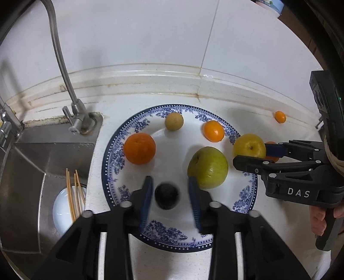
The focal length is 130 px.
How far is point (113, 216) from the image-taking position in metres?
0.063

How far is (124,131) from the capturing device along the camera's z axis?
0.180 meters

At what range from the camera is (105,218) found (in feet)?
0.214

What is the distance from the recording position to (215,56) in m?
0.201

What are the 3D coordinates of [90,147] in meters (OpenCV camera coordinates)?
(-0.140, 0.002, 0.201)

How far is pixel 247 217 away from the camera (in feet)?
0.196

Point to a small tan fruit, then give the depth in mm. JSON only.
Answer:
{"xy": [174, 121], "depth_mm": 190}

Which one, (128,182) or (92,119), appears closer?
(128,182)

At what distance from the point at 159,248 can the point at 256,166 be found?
131 millimetres

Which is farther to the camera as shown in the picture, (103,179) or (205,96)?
(205,96)

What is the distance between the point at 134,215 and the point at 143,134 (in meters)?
0.105

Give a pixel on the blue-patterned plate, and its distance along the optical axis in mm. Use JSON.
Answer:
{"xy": [111, 150], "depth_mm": 161}

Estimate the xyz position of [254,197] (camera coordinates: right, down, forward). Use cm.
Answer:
(11.8, 7.0, 14.6)

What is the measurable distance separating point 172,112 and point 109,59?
0.163 meters

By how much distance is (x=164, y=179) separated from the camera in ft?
0.525

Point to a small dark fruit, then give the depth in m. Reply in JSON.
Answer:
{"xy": [166, 196], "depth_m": 0.100}

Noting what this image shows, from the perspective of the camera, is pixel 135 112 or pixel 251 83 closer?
pixel 135 112

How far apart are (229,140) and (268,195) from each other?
128 millimetres

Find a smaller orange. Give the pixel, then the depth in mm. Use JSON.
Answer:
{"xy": [214, 131], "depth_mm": 185}

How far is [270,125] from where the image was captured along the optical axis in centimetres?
26.2

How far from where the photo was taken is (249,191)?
0.499ft
